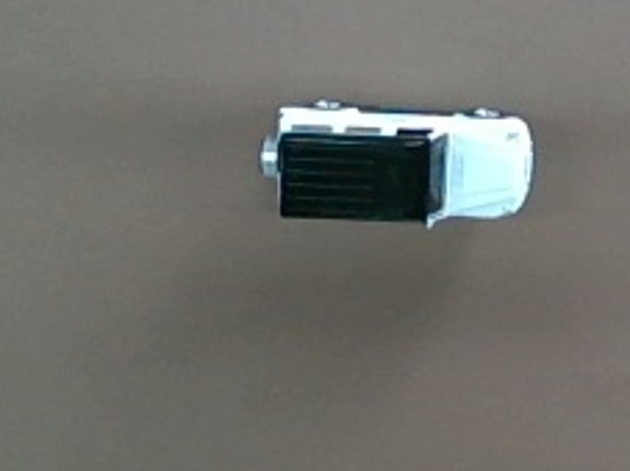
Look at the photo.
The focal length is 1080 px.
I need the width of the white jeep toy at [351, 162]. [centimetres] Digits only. 5.4
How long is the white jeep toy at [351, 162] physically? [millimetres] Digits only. 129
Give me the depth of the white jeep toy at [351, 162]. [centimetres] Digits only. 50.4
